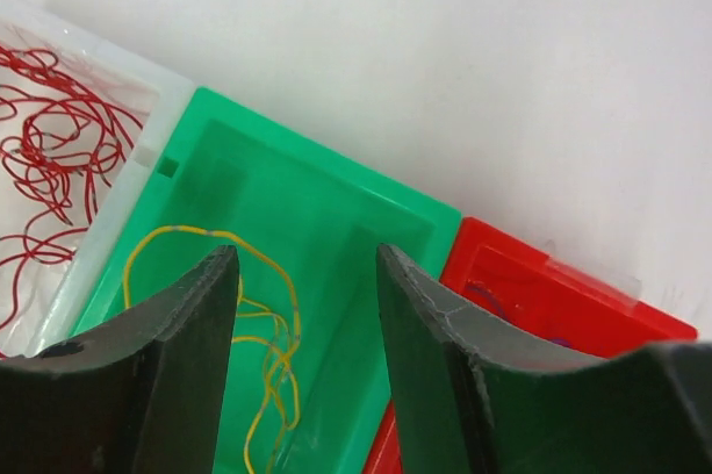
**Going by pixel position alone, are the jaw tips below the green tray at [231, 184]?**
yes

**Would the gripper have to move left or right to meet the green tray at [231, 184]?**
left

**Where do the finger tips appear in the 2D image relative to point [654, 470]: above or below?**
above

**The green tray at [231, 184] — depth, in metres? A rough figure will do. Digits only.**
0.26

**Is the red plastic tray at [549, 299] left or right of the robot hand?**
right

